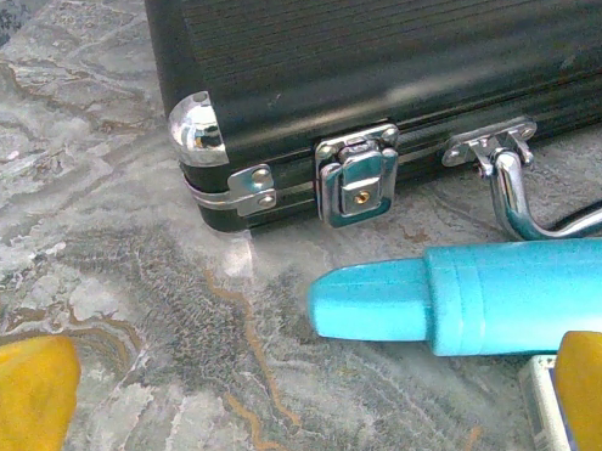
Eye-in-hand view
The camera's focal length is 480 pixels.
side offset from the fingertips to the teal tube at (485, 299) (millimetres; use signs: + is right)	48
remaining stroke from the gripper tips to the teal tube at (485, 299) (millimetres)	37
